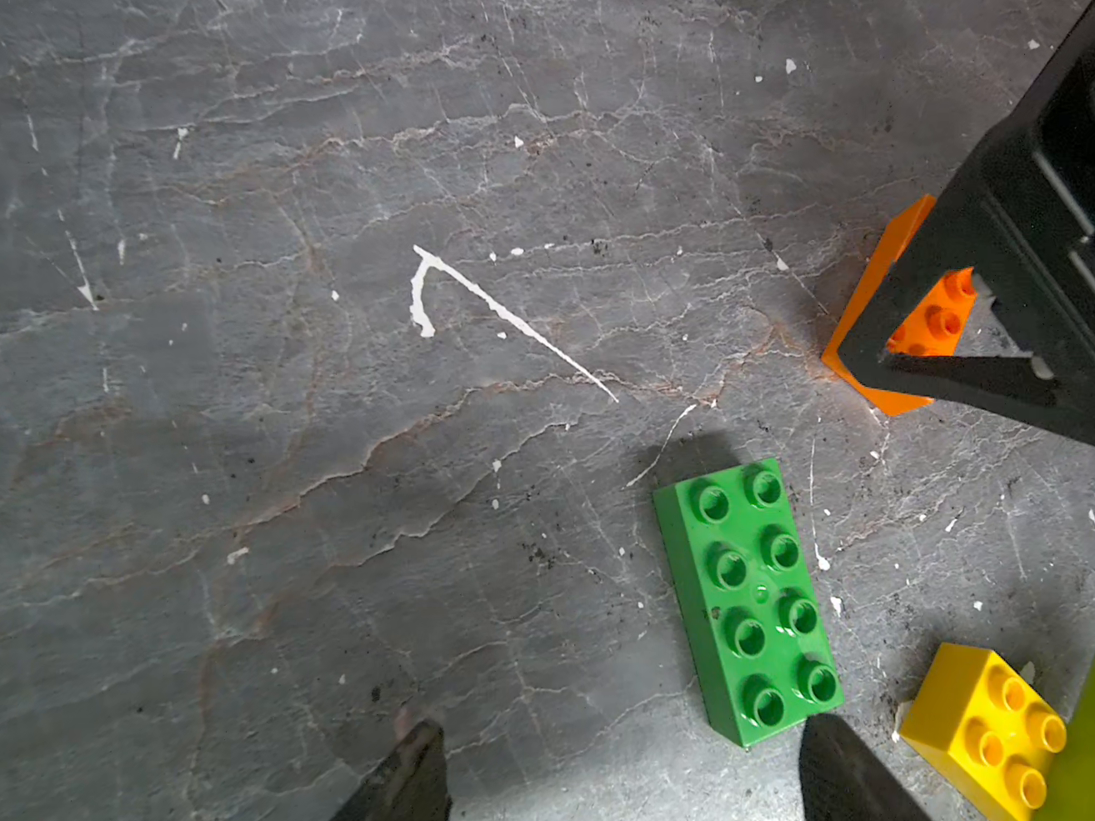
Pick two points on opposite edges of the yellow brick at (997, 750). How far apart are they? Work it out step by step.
Actual size: about 3.5 cm
Opposite edges: (959, 790), (1044, 702)
Apparent size = sqrt((1044 - 959)^2 + (790 - 702)^2) = 122 px
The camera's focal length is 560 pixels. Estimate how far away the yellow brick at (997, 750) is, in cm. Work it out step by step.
Depth = focal length * actual size / apparent size = 560 * 3.5 / 122 = 16.1 cm
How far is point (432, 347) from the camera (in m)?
0.154
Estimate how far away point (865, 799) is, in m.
0.070
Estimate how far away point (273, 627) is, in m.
0.131
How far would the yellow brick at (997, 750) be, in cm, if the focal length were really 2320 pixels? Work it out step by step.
Depth = focal length * actual size / apparent size = 2320 * 3.5 / 122 = 66.6 cm
